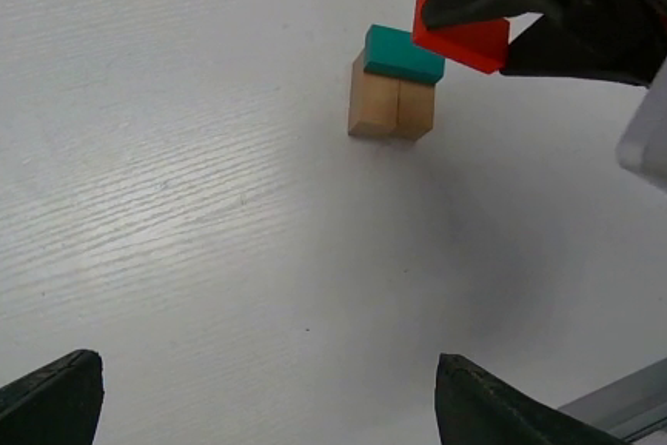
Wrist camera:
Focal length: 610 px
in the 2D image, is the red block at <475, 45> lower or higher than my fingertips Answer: In the 2D image, the red block at <475, 45> appears higher than the fingertips.
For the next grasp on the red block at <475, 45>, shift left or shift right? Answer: Right!
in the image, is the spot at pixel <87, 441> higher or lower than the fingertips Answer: The spot at pixel <87, 441> is lower in the image.
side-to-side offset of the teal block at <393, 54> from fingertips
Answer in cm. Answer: Probably 6.9 cm right.
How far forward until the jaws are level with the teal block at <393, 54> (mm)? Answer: Still 271 mm.
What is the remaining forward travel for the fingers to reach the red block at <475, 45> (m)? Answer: Roughly 0.208 m.
